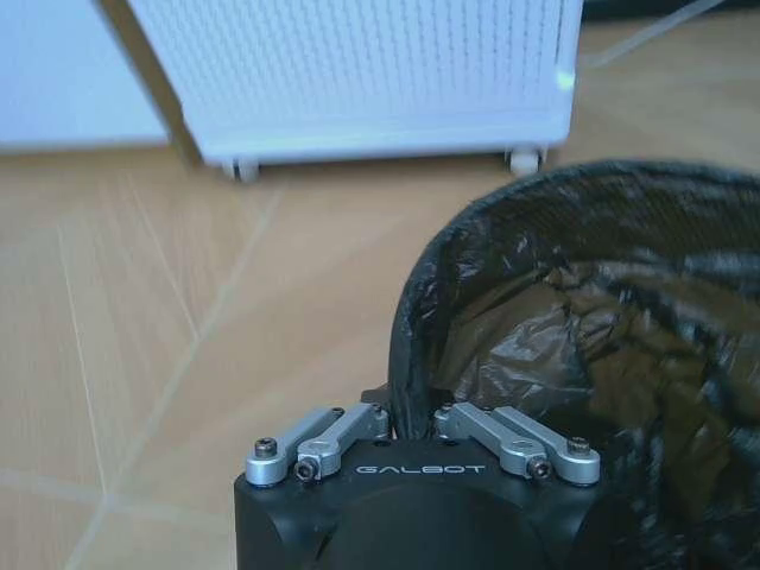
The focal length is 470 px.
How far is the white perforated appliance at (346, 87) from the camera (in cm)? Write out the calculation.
Actual size ≈ 53.8 cm
Edge pixels: (173, 87), (572, 87)
Size in the image = 572 - 173 = 399 px
Distance = focal length × actual size / size in the image = 470 × 53.8 / 399 = 63.4 cm
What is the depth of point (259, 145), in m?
0.715
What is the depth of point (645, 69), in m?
0.800
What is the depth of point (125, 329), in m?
0.598
